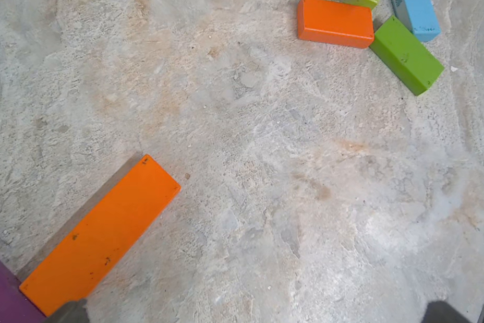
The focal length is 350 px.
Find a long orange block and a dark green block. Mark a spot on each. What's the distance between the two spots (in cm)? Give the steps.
Long orange block: at (101, 236), depth ≈ 18.7 cm
Dark green block: at (408, 54), depth ≈ 27.9 cm
Offset in the image plane ≈ 22.9 cm
Depth offset = 27.9 - 18.7 = 9.2 cm
Straight-line distance = √(offset in the image plane² + depth offset²) = √(22.9² + 9.2²) = 24.7 cm
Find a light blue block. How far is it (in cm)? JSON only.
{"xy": [416, 8], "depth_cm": 29.6}
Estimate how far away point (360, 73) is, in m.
0.278
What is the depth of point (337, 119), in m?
0.260
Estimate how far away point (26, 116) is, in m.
0.208
